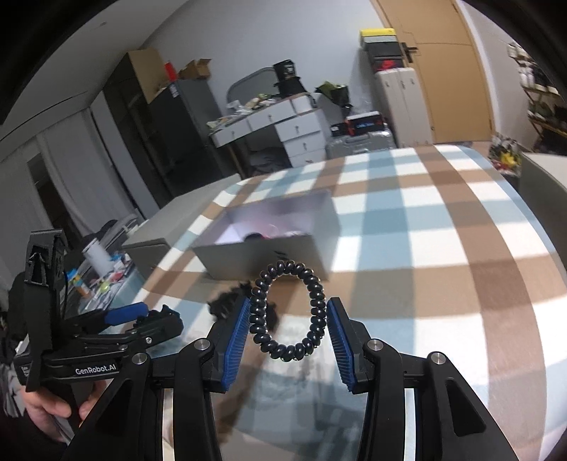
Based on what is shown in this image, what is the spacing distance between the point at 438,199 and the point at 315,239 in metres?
0.221

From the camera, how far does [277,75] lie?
4.359ft

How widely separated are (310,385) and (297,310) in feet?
0.272

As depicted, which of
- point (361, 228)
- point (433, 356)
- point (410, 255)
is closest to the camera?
point (433, 356)

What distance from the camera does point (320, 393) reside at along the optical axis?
0.140 meters

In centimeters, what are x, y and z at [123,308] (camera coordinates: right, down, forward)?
(-18.9, 7.2, 18.9)

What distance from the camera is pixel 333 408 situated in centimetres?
12.6

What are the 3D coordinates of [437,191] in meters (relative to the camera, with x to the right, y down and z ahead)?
(0.242, -0.089, 0.289)

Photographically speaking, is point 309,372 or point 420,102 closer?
point 309,372

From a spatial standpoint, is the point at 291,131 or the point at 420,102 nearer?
the point at 420,102

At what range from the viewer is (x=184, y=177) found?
83.88 inches

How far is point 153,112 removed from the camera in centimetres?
163.7

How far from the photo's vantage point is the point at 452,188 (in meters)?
0.277

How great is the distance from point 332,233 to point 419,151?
40.1 cm

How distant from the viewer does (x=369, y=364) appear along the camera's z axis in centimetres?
6.9

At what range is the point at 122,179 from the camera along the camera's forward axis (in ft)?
7.933

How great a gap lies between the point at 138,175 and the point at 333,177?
2935 millimetres
